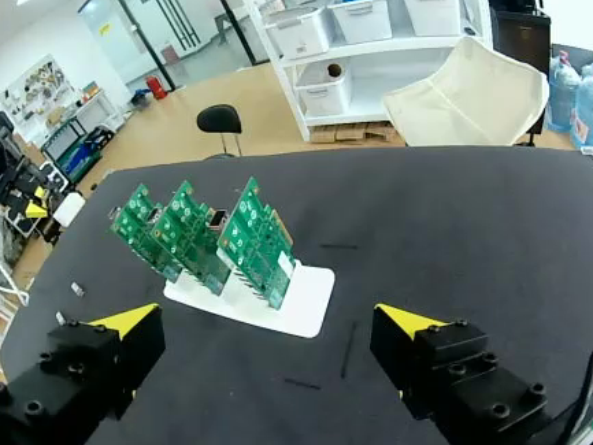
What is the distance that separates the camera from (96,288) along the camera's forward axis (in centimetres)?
42.8

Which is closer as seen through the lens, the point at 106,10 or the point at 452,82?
the point at 452,82

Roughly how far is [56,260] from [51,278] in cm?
5.8

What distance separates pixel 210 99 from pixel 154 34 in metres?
1.66

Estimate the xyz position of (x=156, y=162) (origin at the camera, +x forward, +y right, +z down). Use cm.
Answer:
(235.4, -125.6, -53.8)

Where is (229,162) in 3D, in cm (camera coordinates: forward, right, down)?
(53.2, -12.7, -11.5)

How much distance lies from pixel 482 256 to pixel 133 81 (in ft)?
16.92

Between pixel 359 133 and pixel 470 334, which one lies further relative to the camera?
pixel 359 133

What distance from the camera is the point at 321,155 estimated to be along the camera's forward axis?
453mm

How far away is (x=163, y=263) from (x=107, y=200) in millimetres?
465

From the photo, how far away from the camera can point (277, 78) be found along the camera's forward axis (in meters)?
2.68

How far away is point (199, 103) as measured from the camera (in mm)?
2947

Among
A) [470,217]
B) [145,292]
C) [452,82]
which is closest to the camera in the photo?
[470,217]

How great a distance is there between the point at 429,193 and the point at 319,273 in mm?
169

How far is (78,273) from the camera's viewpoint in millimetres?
476

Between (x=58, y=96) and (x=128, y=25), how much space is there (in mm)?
1467

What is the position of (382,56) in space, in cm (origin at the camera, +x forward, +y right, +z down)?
(157.8, 57.2, -105.2)

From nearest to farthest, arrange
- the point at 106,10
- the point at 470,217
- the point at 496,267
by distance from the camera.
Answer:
the point at 496,267 < the point at 470,217 < the point at 106,10

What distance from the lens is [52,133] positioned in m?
2.70

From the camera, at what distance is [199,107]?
2857 millimetres

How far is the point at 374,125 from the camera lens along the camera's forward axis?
1595 millimetres

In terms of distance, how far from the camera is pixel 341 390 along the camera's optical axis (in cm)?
22.8

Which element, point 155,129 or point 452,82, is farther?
point 155,129
